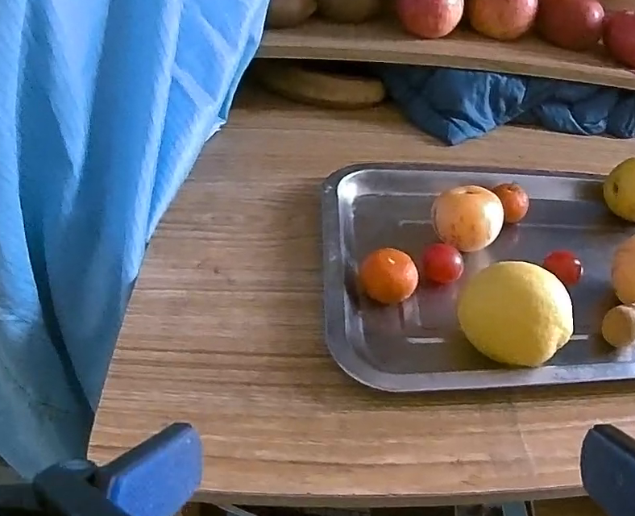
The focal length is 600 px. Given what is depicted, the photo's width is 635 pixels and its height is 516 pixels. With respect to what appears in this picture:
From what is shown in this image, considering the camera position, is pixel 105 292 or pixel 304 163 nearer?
pixel 105 292

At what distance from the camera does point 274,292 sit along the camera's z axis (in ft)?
1.23

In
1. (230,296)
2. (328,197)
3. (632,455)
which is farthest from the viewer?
(328,197)

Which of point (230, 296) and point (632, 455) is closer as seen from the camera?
point (632, 455)

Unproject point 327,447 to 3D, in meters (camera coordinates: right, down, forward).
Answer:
(0.004, 0.098, 0.298)

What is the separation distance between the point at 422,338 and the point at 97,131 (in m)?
0.24

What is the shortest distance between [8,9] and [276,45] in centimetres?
26.8

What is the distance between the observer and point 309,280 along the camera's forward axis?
383 mm

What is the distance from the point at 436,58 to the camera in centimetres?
49.0

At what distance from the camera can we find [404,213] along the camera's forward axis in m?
0.43

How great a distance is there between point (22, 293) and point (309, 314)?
7.39 inches

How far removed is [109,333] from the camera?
389 mm

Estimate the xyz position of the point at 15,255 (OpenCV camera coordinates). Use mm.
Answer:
(-187, -3, 335)

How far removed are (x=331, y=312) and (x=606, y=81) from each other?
359 millimetres

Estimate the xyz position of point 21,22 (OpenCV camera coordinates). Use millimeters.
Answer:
(-156, -121, 265)

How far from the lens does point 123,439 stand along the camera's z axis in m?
0.30

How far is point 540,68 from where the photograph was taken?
1.612 feet

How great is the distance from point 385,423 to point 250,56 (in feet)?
1.06

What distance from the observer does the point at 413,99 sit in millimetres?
515

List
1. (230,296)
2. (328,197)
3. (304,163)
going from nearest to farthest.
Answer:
(230,296), (328,197), (304,163)

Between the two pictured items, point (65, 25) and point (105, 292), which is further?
point (105, 292)

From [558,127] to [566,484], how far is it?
0.36 metres

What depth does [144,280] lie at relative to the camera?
376 mm
